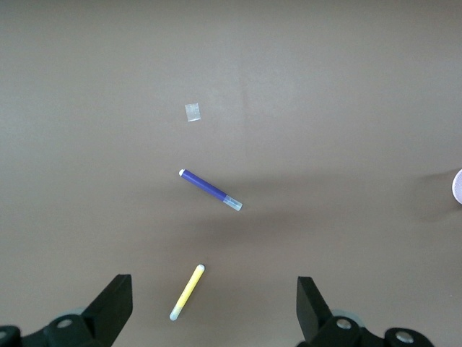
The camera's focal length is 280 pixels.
Tell the distance of the fingers tips to the purple pen at pixel [185, 173].
(1) 9 inches (2) 15 inches
Answer: (2)
